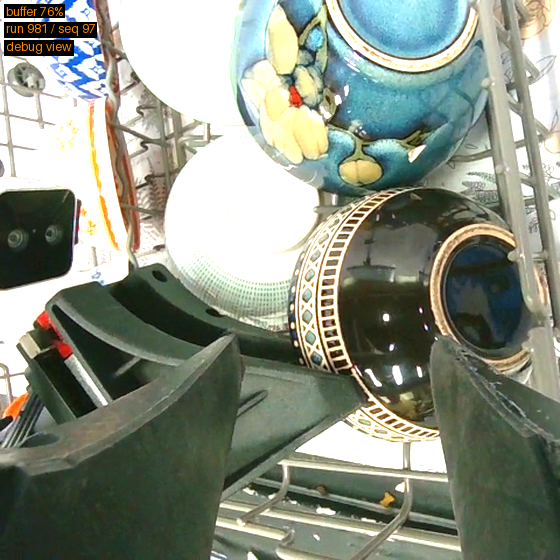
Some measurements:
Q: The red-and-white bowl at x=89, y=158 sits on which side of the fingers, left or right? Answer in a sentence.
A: I'd say left.
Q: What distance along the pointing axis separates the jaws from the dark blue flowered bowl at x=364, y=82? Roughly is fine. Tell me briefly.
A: 0.09 m in the pointing direction.
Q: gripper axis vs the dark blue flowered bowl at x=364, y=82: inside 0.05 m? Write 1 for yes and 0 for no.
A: 1
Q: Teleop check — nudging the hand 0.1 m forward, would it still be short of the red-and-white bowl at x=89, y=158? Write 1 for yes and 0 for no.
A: 1
